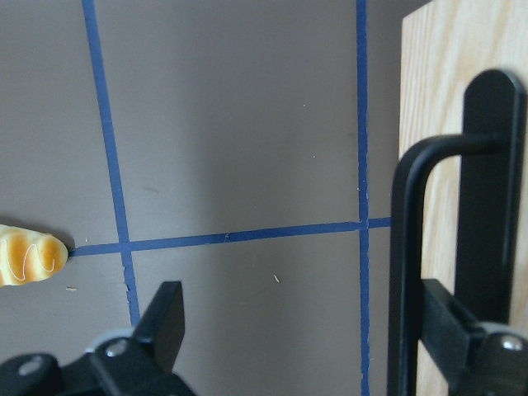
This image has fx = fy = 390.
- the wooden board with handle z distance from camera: 6.6 inches.
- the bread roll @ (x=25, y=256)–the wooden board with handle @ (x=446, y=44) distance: 14.2 inches.
